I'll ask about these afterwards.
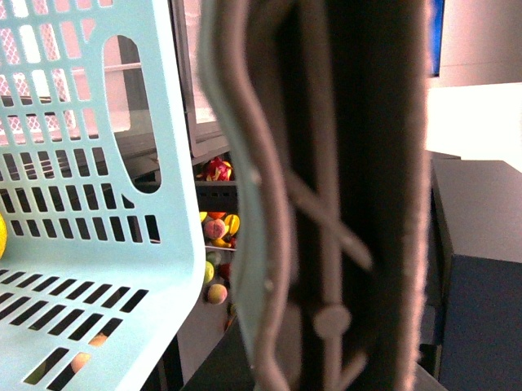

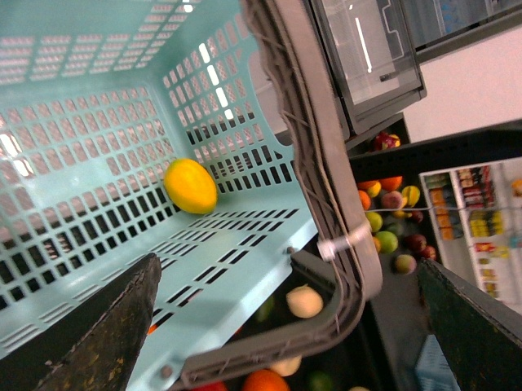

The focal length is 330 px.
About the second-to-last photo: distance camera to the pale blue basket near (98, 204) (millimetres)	243
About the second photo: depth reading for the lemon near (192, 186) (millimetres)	391
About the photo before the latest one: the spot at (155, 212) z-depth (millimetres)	235
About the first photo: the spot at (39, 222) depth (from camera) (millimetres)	254
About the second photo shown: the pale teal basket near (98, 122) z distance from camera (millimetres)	367
